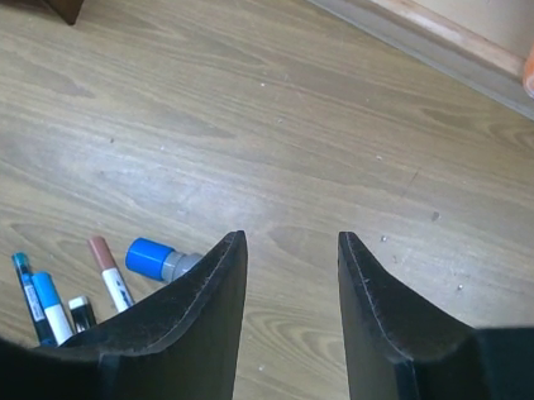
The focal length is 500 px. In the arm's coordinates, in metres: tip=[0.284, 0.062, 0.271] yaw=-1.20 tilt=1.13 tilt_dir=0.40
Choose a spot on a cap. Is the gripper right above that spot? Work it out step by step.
Cap: at (146, 256)
Where the gripper would land: (319, 285)
Gap right in the picture ≈ -0.134 m
Gap up in the picture ≈ 0.021 m
Picture right, in the arm's axes = (cos(yaw), sin(yaw)) = (cos(-1.20), sin(-1.20)) = (0.362, -0.932)
Picture up, in the arm's axes = (-sin(yaw), cos(yaw)) = (0.932, 0.362)
Move = gap right × picture right + gap up × picture up = -0.134 × (0.362, -0.932) + 0.021 × (0.932, 0.362) = (-0.029, 0.132) m
Target = tip + move = (0.284, 0.062) + (-0.029, 0.132) = (0.255, 0.194) m
Distance to move = √((-0.029)² + 0.132²) = 0.135 m
Lined up (within 0.02 m)? 0.135 ≥ 0.02, so no
